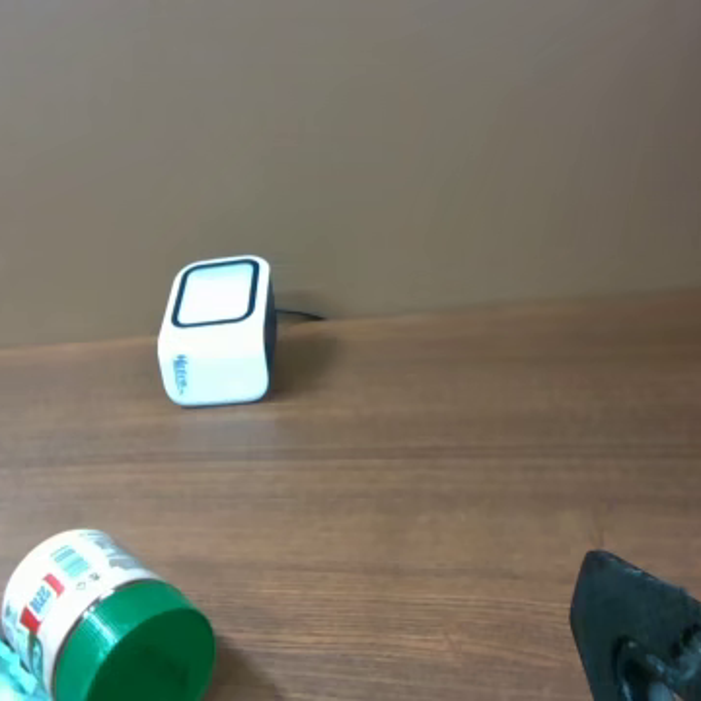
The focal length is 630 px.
Which way should I jog the tool to line it up with the small white box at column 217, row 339, left or right?
=> left
how far till the fingertips are even with the small white box
Use centimetres.
=> approx. 38.6 cm
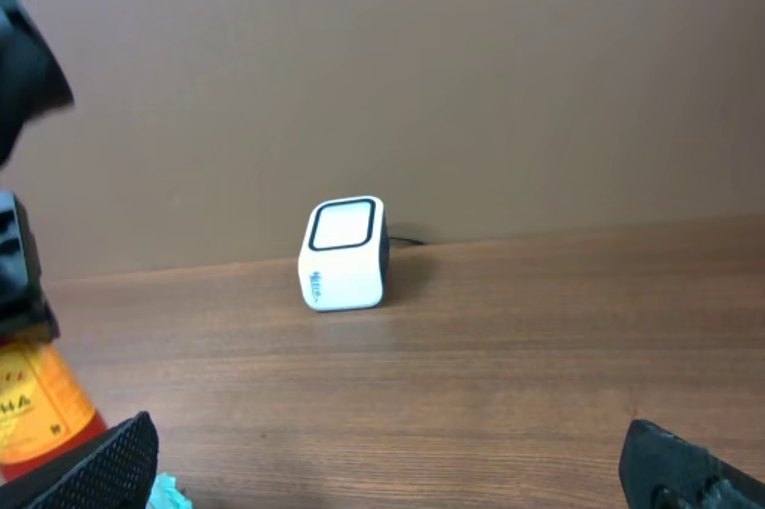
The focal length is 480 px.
Which way should I jog the tool to line it up with the small white box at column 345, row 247, left or right?
=> left
how far till the fingertips are even with the small white box
Use centimetres.
=> approx. 40.1 cm
